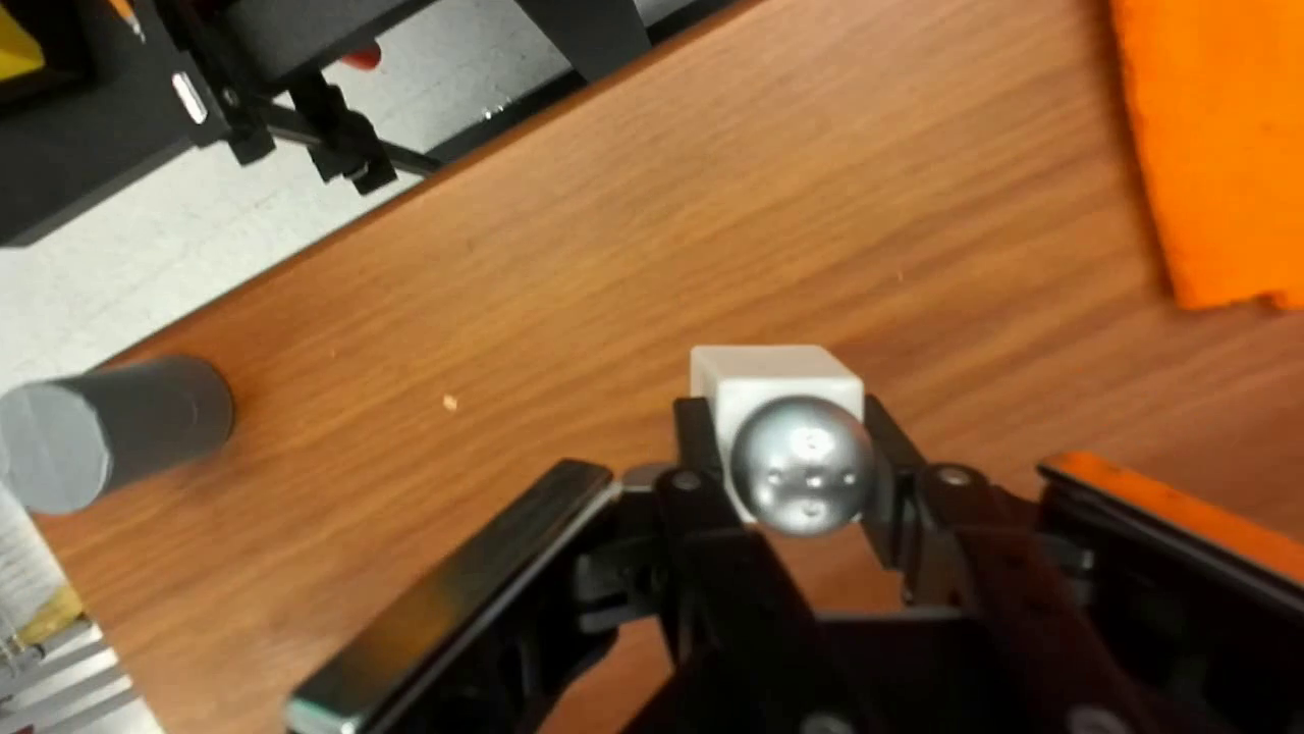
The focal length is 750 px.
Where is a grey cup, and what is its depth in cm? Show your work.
Position in the image: (153, 427)
Opposite edges: (103, 370), (125, 485)
Size in pixels = sqrt((125 - 103)**2 + (485 - 370)**2) = 117 px
Physical size ~ 3.9 cm
Depth = focal length * physical size / size in pixels = 750 * 3.9 / 117 = 25.0 cm
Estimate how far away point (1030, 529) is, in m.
0.112
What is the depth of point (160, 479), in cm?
29.7
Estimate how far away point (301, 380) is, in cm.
28.5
